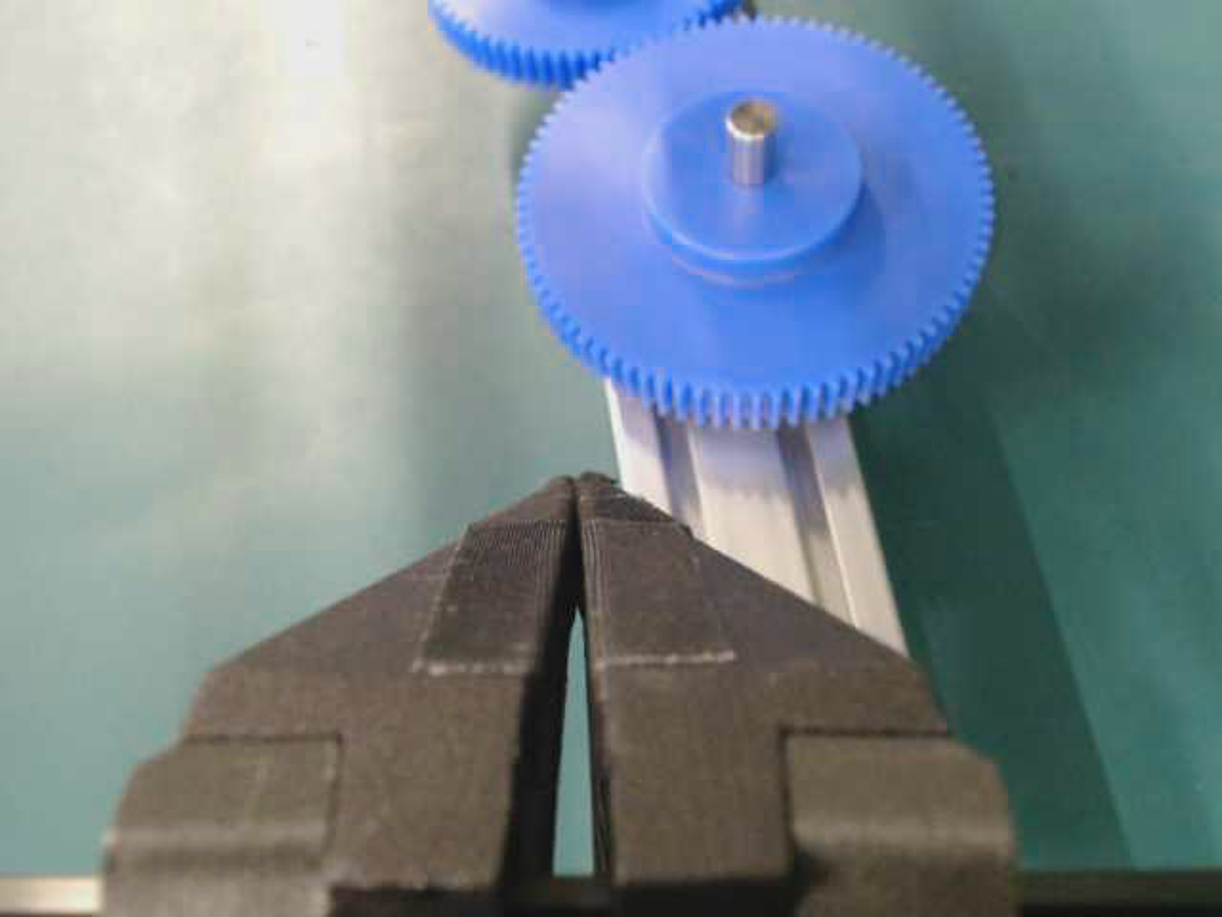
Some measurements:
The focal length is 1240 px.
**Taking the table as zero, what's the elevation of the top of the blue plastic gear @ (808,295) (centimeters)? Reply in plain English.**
It reaches 6.3 cm.

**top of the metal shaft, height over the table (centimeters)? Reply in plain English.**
It reaches 8.1 cm.

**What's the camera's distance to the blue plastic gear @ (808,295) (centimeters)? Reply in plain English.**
Roughly 30.0 cm.

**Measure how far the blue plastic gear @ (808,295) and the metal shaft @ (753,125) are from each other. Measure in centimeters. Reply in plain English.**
Around 4.2 cm, point to point.

